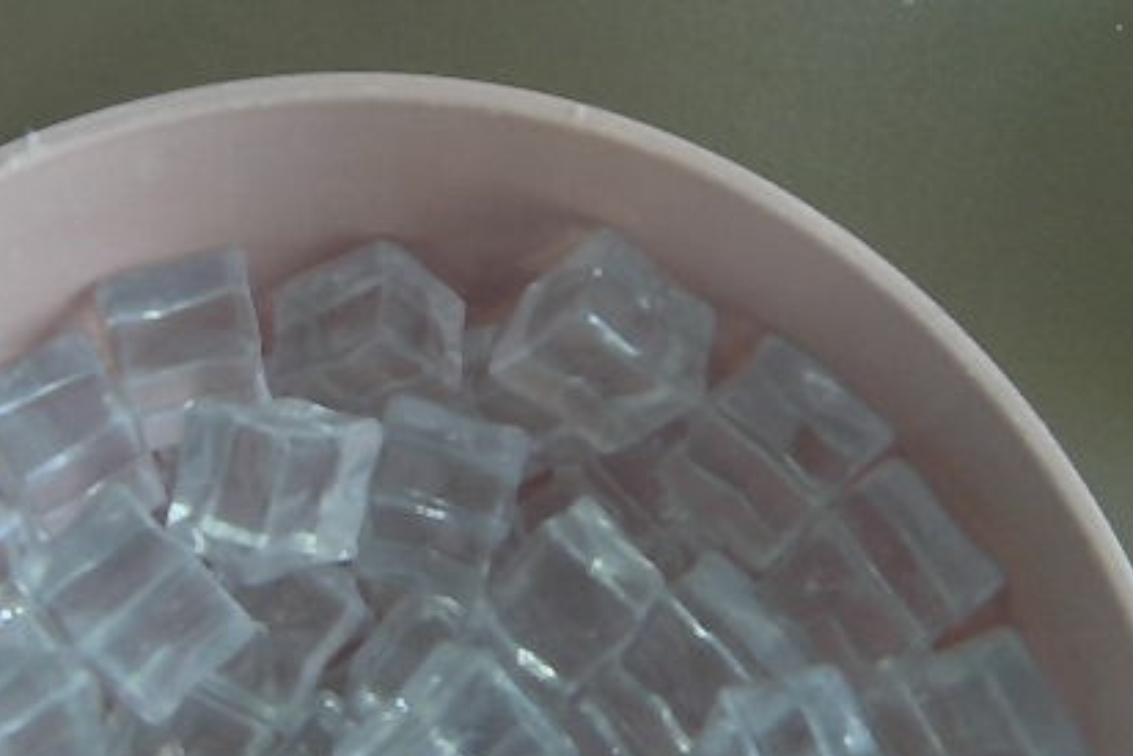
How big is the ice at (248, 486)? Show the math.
Real size ≈ 2.8 cm
Edge pixels: (179, 470), (364, 513)
Size in pixels = √((364 − 179)² + (513 − 470)²) = 190 px
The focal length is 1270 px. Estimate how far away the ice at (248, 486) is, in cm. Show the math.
Distance from the camera = focal length × real size / size in pixels = 1270 × 2.8 / 190 = 18.7 cm
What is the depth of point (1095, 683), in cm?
16.2
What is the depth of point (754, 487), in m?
0.18
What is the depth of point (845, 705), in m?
0.17
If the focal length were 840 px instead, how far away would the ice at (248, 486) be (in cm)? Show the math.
Distance from the camera = focal length × real size / size in pixels = 840 × 2.8 / 190 = 12.4 cm
